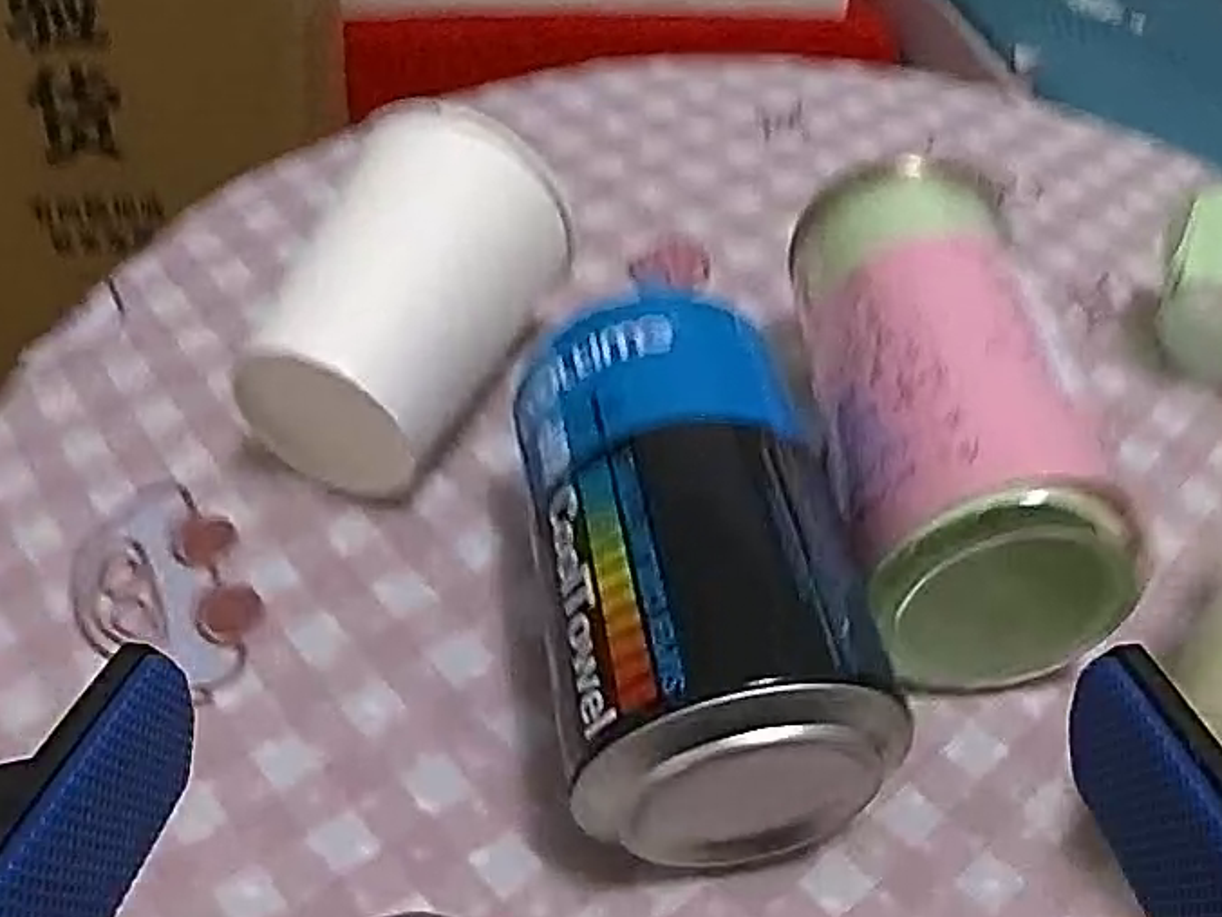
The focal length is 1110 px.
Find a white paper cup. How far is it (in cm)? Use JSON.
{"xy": [404, 313], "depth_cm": 26.4}
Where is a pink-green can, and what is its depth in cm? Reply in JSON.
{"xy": [946, 422], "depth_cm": 22.7}
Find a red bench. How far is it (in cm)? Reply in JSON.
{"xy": [610, 35], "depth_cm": 132.8}
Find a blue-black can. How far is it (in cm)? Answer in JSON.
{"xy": [693, 603], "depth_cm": 18.8}
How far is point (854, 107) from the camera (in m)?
0.469
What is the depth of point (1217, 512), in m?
0.293
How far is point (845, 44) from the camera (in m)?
1.397
